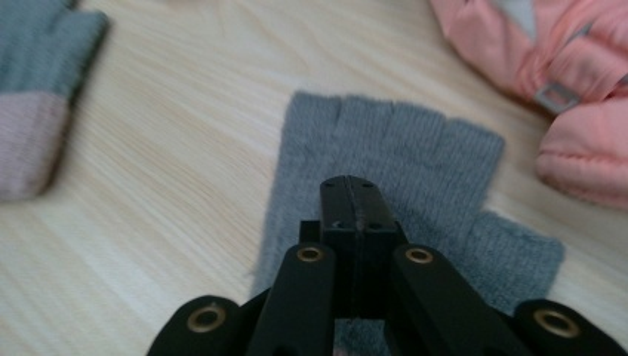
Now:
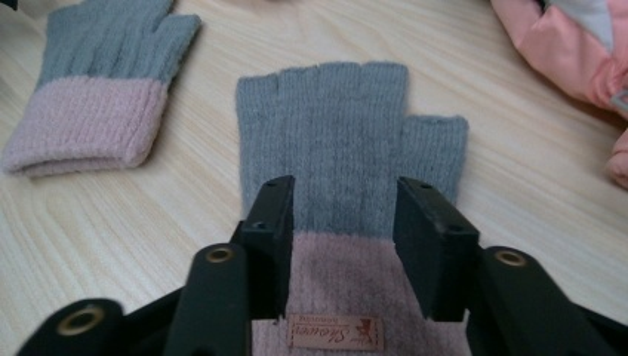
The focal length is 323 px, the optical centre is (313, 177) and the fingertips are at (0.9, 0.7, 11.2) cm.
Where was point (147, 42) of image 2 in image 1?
[40, 46]
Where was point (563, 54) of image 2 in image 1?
[489, 44]
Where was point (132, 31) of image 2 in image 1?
[22, 34]
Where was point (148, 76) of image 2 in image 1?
[42, 89]
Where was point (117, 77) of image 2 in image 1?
[5, 92]
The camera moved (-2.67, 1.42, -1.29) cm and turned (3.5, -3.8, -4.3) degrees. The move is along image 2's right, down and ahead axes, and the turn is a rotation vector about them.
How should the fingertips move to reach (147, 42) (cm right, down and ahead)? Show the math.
In image 1: (40, 46)
Lens distortion: small
Without the rotation = (40, 46) rotated by (-3.5, 3.8, 4.3) degrees = (89, 57)
Parallax in x = 89 - 147 = -58 px
Pixels from centre = 89 - 313 = -224 px
Depth = (focal length * move right - pixels from centre * move ahead) / parallax = (323 * (-2.67) - (-224) * (-1.29)) / (-58) = (-862.41 - 288.96) / (-58) = -1151.37 / (-58) = 19.9 cm
Right of the camera: about -10.4 cm
Down from the camera: about -8.4 cm
From the fingertips = (right, down, depth) - fingertips = (-10.4, -8.4, 19.9) - (0.9, 0.7, 11.2) = (-11.3, -9.1, 8.7) cm
Would the fingertips close on that exact spot? no
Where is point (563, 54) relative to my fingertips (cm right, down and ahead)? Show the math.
In image 1: (489, 44)
Lens distortion: small
Without the rotation = (489, 44) rotated by (-3.5, 3.8, 4.3) degrees = (523, 76)
Parallax in x = 523 - 563 = -40 px
Pixels from centre = 523 - 313 = 210 px
Depth = (focal length * move right - pixels from centre * move ahead) / parallax = (323 * (-2.67) - 210 * (-1.29)) / (-40) = (-862.41 - (-270.9)) / (-40) = -591.51 / (-40) = 14.8 cm
Right of the camera: about 11.6 cm
Down from the camera: about -5.7 cm
From the fingertips = (right, down, depth) - fingertips = (11.6, -5.7, 14.8) - (0.9, 0.7, 11.2) = (10.7, -6.4, 3.6) cm
Would the fingertips close on that exact spot? no
